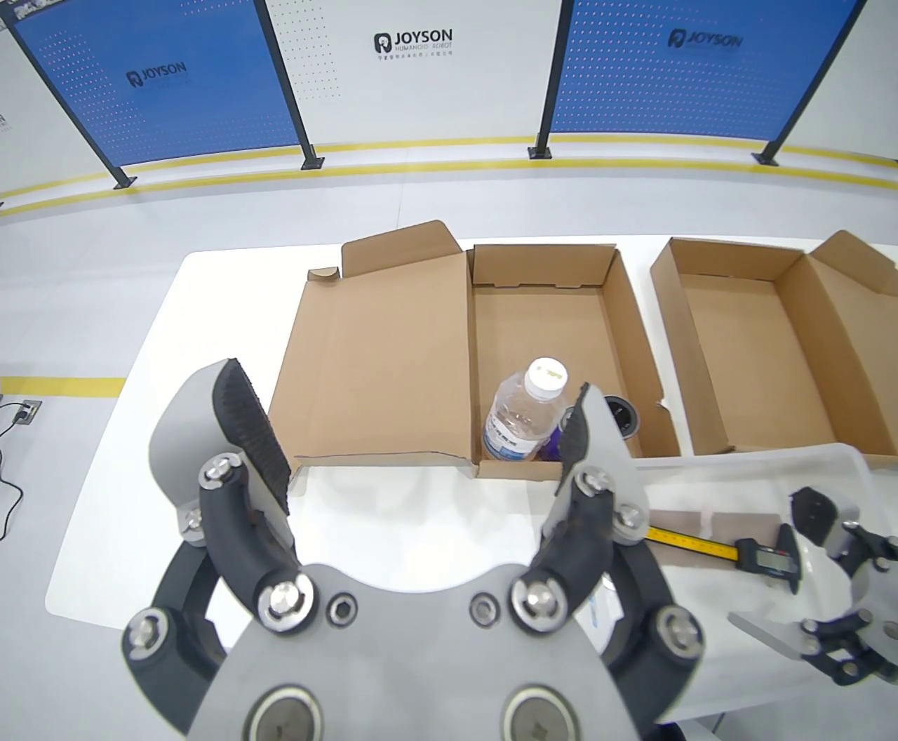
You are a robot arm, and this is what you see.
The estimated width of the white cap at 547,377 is 31 millimetres.
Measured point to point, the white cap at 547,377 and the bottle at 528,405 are 34 millimetres apart.
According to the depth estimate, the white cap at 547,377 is 261 millimetres from the camera.
